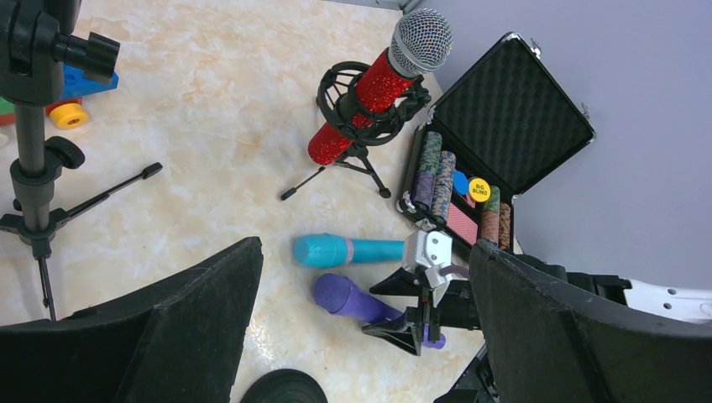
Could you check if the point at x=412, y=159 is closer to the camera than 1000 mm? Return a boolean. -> true
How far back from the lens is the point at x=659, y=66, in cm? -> I'd estimate 64.4 cm.
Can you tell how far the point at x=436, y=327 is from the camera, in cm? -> I'd say 41.8 cm.
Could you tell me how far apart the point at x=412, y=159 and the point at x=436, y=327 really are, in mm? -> approx 322 mm
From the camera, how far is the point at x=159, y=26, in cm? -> The point at x=159, y=26 sits about 45.5 cm away.
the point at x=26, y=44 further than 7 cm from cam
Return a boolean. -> true
